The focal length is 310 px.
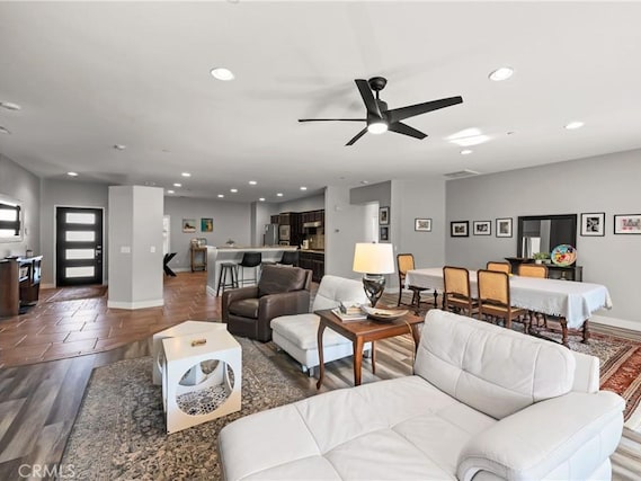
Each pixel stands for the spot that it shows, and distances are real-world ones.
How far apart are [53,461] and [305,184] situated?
632 centimetres

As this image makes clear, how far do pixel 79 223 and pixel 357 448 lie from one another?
349 inches

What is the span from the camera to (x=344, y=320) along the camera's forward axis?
2.38 m

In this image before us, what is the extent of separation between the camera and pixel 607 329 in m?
4.21

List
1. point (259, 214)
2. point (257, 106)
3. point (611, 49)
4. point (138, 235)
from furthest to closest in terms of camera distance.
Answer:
1. point (259, 214)
2. point (138, 235)
3. point (257, 106)
4. point (611, 49)

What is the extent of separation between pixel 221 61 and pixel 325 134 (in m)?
1.73

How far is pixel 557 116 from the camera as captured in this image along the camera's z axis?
306cm

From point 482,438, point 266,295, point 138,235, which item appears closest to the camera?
point 482,438

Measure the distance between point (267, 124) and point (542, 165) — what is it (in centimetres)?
478

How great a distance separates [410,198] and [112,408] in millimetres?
6222

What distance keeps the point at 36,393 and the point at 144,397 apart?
0.88 metres

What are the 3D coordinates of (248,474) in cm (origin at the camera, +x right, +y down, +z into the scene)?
(-26, 85, 112)

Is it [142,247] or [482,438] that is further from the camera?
[142,247]

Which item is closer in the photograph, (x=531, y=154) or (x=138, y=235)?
(x=531, y=154)

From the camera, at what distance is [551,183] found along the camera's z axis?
5.08 m

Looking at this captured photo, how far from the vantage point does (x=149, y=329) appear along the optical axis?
14.3 ft

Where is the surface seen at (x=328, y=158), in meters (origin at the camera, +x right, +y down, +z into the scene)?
(0.14, -1.33, 4.95)

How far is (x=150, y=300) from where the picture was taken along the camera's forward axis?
5761 mm

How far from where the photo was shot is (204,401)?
8.03ft

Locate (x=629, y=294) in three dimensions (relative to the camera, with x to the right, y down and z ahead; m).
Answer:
(4.53, 0.79, 4.28)

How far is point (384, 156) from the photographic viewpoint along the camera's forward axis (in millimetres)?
4795

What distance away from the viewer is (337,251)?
7.90 metres

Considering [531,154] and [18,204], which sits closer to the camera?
[531,154]
